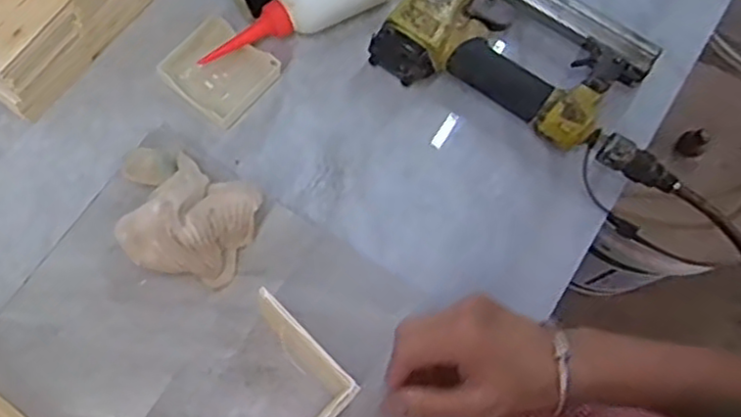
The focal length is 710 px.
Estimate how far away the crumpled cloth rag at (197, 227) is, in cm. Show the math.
Edge pixels: (124, 165), (262, 205)
Real size ≈ 10.2 cm
Size in pixels = sqrt((262 - 124)^2 + (205 - 165)^2) = 144 px
Distance = focal length * real size / size in pixels = 710 * 10.2 / 144 = 50.3 cm
